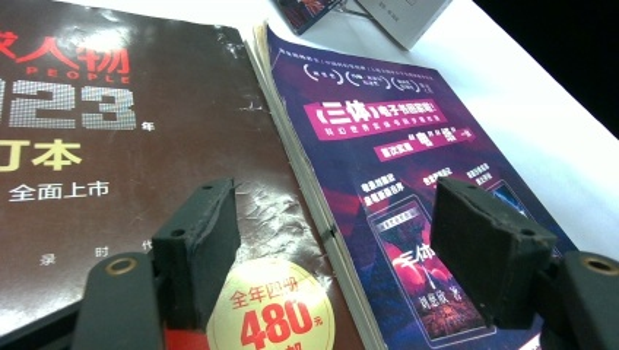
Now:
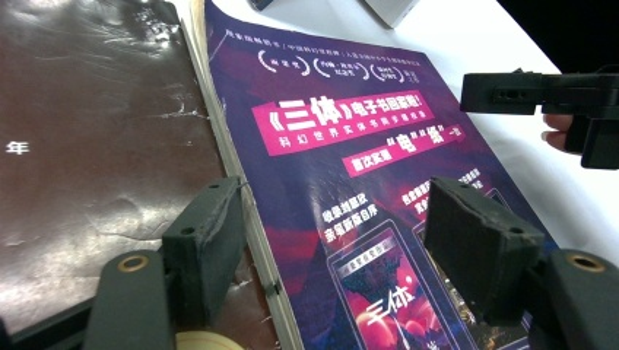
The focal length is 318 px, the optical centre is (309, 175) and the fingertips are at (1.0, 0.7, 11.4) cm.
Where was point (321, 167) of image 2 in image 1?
[358, 152]
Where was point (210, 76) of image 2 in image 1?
[273, 81]
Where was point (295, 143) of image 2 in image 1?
[337, 133]
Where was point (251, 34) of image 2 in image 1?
[297, 52]
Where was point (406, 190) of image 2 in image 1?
[426, 174]
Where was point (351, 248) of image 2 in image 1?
[385, 212]
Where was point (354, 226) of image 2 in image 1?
[386, 197]
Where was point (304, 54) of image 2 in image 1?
[338, 68]
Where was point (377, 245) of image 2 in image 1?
[405, 212]
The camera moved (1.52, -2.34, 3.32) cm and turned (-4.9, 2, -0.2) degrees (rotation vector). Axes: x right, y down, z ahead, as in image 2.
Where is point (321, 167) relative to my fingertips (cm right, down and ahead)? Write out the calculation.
Match in image 1: (358, 152)
Lens distortion: small
Without the rotation = (358, 152) rotated by (4.9, -2, 0.2) degrees = (347, 125)
Shift in y = 125 - 167 = -42 px
Pixels from centre = 125 - 175 = -50 px
Depth = (focal length * move down - pixels from centre * move ahead) / shift = (318 * (-2.34) - (-50) * 3.32) / (-42) = (-744.12 - (-166)) / (-42) = -578.12 / (-42) = 13.8 cm
Right of the camera = (x - centre x) * depth / focal length = (321 - 309) * 13.8 / 318 = 0.5 cm
Down from the camera = (y - centre y) * depth / focal length = (167 - 175) * 13.8 / 318 = -0.3 cm
From the fingertips = (right, down, depth) - fingertips = (0.5, -0.3, 13.8) - (1.0, 0.7, 11.4) = (-0.5, -1.0, 2.4) cm
Would closing now pinch that exact spot? no
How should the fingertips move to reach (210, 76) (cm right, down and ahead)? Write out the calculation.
Match in image 1: (273, 81)
Lens distortion: small
Without the rotation = (273, 81) rotated by (4.9, -2, 0.2) degrees = (261, 50)
Shift in x = 261 - 210 = 51 px
Pixels from centre = 261 - 309 = -48 px
Depth = (focal length * move right - pixels from centre * move ahead) / shift = (318 * 1.52 - (-48) * 3.32) / 51 = (483.36 - (-159.36)) / 51 = 642.72 / 51 = 12.6 cm
Right of the camera = (x - centre x) * depth / focal length = (210 - 309) * 12.6 / 318 = -3.9 cm
Down from the camera = (y - centre y) * depth / focal length = (76 - 175) * 12.6 / 318 = -3.9 cm
From the fingertips = (right, down, depth) - fingertips = (-3.9, -3.9, 12.6) - (1.0, 0.7, 11.4) = (-4.9, -4.6, 1.2) cm
Would closing now pinch that exact spot? no
